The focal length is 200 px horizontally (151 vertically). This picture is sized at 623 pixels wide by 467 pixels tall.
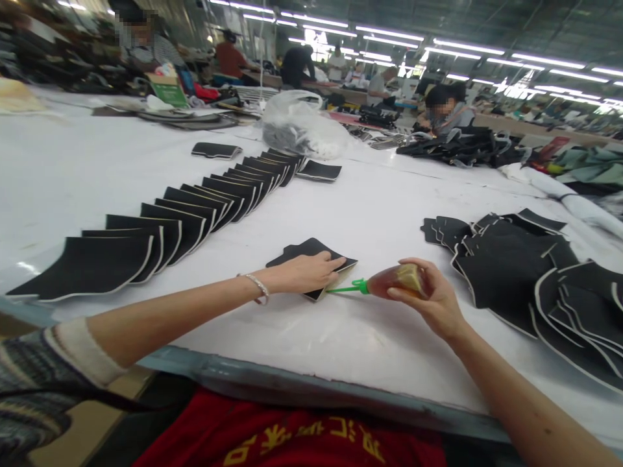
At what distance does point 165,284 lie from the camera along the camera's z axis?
338 mm

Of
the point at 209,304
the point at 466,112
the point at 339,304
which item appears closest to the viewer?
the point at 209,304

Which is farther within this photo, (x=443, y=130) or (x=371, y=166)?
(x=443, y=130)

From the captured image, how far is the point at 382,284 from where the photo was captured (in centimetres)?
25.9

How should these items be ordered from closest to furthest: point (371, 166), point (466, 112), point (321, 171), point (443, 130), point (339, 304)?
point (339, 304)
point (321, 171)
point (371, 166)
point (466, 112)
point (443, 130)

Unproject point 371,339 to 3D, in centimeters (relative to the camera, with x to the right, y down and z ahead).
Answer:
(8.7, 20.0, 27.4)

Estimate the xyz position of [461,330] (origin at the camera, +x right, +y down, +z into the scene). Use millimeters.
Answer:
(179, 155, 214)

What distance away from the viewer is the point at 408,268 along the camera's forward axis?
24.7 centimetres

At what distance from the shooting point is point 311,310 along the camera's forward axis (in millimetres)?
308

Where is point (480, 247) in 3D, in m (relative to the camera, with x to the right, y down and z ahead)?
(0.338, 0.037, 0.357)

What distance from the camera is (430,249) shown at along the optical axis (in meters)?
0.43

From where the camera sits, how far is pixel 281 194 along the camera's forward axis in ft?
1.89

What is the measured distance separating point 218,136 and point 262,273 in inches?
37.27

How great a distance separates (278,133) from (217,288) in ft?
2.70

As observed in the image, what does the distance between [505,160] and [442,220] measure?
100.9cm

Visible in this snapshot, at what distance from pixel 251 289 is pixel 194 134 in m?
0.98

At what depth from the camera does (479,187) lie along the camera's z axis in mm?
748

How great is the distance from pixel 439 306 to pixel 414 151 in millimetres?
1038

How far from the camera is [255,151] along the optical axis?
0.82m

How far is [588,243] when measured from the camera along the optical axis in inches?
19.30

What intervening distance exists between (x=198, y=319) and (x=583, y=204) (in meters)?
1.23

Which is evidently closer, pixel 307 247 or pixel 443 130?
pixel 307 247

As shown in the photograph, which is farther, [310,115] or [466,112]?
[466,112]
